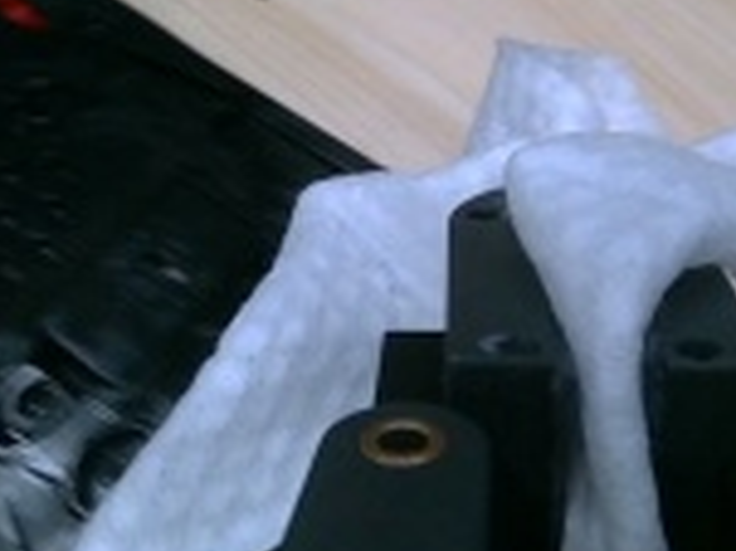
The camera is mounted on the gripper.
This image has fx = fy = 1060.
Compute the depth of point (177, 231) in camera coordinates.
=> 134 millimeters
point (416, 60) vs point (611, 314), which is further away
=> Point (416, 60)
Which is farther away in this picture, point (153, 299) or point (660, 236)?
=> Point (153, 299)
Looking at this photo, what's the depth of point (197, 543)?
=> 88 millimeters
How far would I have to move to get from point (153, 299) to point (416, 60) in a straight line?
=> 82 millimeters
